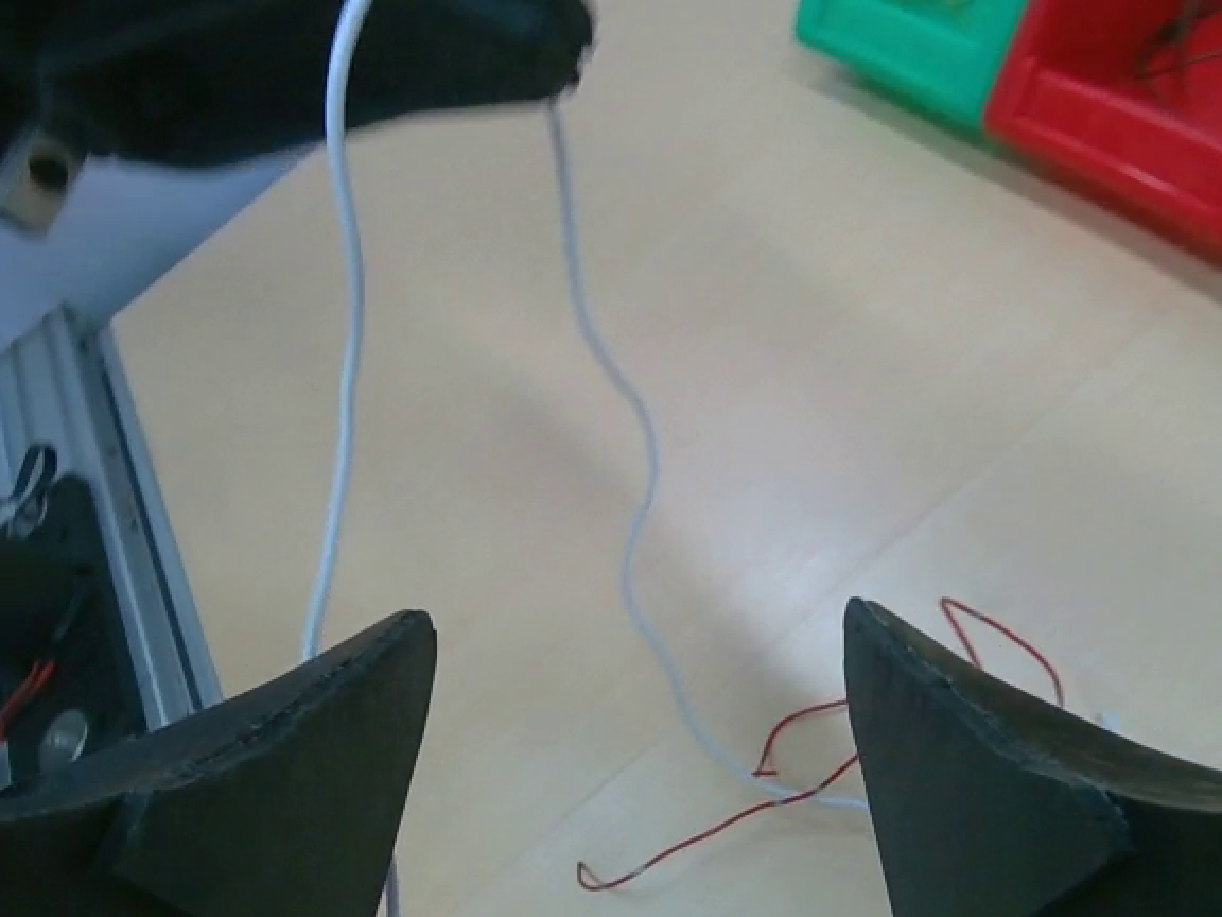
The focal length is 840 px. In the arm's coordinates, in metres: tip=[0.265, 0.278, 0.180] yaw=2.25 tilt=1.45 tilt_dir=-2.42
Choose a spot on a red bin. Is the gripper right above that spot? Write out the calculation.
Red bin: at (1097, 111)
Going straight down, the gripper lands at: (814, 813)
Gap right in the image ~ 0.141 m
Gap up in the image ~ 0.222 m
Image right, in the arm's axes = (cos(yaw), sin(yaw)) = (cos(2.25), sin(2.25)) = (-0.628, 0.778)
Image up, in the arm's axes = (-sin(yaw), cos(yaw)) = (-0.778, -0.628)
Move = gap right * image right + gap up * image up = 0.141 * (-0.628, 0.778) + 0.222 * (-0.778, -0.628) = (-0.261, -0.030) m
Target = tip + move = (0.265, 0.278) + (-0.261, -0.030) = (0.004, 0.248) m
Distance to move = sqrt((-0.261)**2 + (-0.030)**2) = 0.263 m
Lined up (within 0.02 m)? 0.263 >= 0.02, so no
